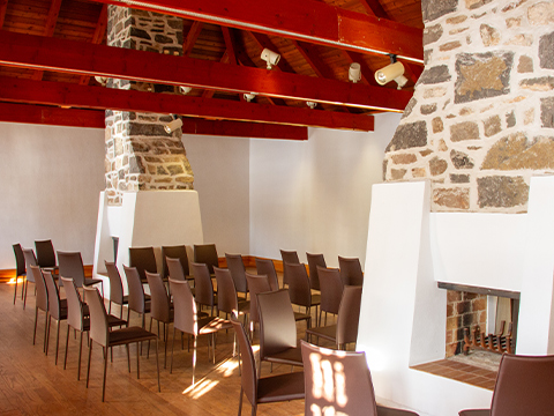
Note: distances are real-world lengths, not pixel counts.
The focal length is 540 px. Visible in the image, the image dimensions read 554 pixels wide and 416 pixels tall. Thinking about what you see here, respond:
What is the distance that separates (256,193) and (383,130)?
4.40 meters

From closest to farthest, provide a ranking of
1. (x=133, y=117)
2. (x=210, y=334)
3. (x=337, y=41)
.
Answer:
(x=337, y=41), (x=210, y=334), (x=133, y=117)

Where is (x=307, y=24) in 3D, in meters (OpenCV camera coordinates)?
(0.24, -1.43, 4.24)

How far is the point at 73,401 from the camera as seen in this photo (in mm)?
4445

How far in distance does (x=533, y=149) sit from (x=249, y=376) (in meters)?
2.14

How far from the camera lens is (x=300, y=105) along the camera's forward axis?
38.4 feet

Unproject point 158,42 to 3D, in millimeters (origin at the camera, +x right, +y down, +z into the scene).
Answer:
(-1811, -2546, 8496)

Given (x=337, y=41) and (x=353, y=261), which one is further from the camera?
(x=353, y=261)

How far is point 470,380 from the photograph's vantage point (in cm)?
320

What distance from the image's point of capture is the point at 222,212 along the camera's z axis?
518 inches

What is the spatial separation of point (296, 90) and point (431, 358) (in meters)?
4.12

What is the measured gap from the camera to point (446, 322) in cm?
368

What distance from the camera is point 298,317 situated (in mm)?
5364

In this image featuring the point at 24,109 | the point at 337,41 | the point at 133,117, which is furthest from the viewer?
the point at 24,109

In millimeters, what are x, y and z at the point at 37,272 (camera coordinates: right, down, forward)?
(-2514, 675, 5897)

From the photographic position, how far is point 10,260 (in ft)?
36.6

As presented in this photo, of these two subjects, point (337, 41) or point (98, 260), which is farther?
point (98, 260)

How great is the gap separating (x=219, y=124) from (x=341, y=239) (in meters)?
3.49

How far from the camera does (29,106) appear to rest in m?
10.4

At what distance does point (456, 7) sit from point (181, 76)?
3302 mm

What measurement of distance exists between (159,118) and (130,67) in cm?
286

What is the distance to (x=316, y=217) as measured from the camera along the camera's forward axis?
11.7 metres

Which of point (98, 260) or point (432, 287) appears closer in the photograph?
point (432, 287)
